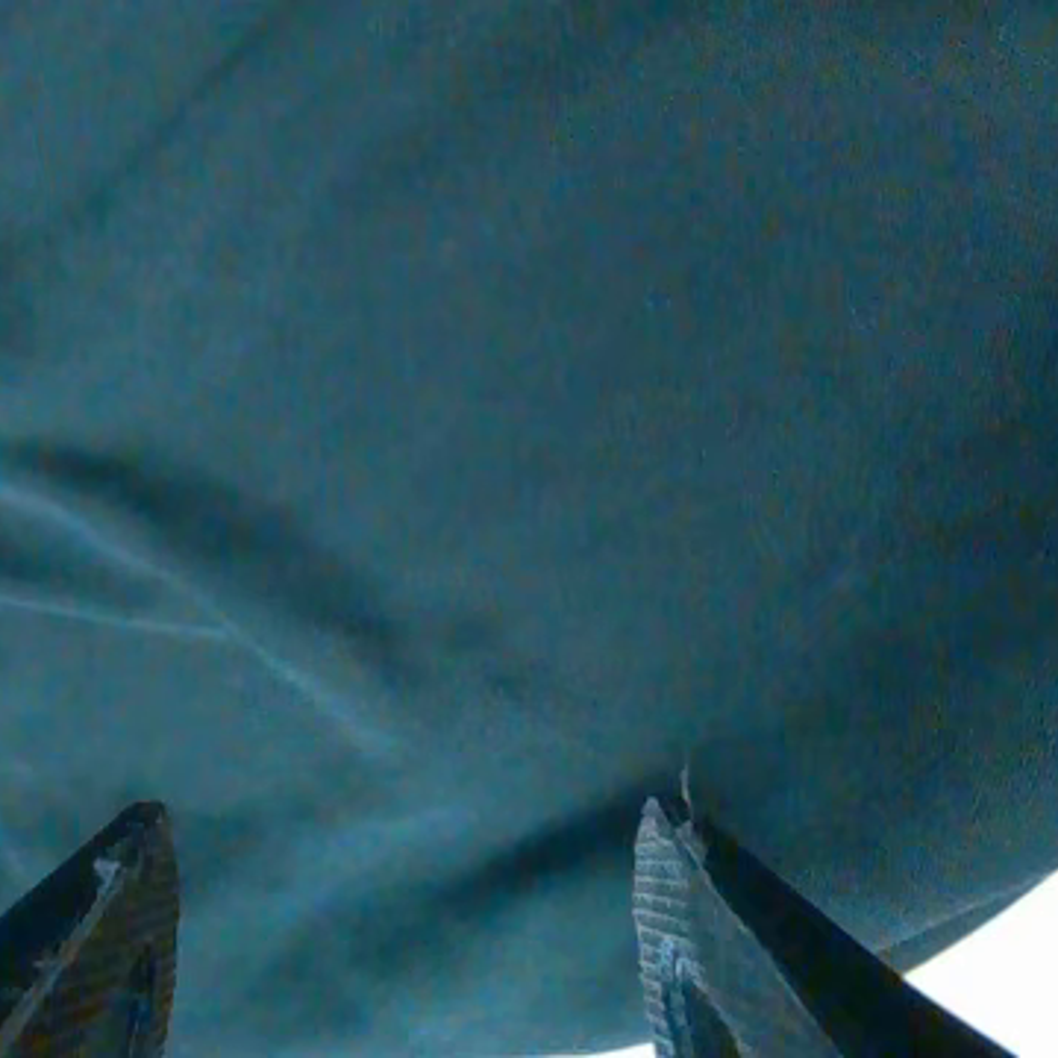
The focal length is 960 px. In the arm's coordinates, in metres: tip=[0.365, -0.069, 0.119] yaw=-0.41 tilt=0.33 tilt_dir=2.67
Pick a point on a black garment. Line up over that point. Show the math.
Black garment: pixel (339, 424)
Going straight down, the gripper lands at: (600, 457)
Offset right in the image ≈ -0.063 m
Offset up in the image ≈ 0.001 m
Image right, in the arm's axes = (cos(yaw), sin(yaw)) = (cos(-0.41), sin(-0.41)) = (0.917, -0.399)
Image up, in the arm's axes = (-sin(yaw), cos(yaw)) = (0.399, 0.917)
Move = offset right · image right + offset up · image up = -0.063 · (0.917, -0.399) + 0.001 · (0.399, 0.917) = (-0.057, 0.026) m
New position = tip + move = (0.365, -0.069) + (-0.057, 0.026) = (0.308, -0.043) m
Distance to move = √((-0.057)² + 0.026²) = 0.063 m
Lined up before the move (within 0.02 m)? 0.063 ≥ 0.02, so no
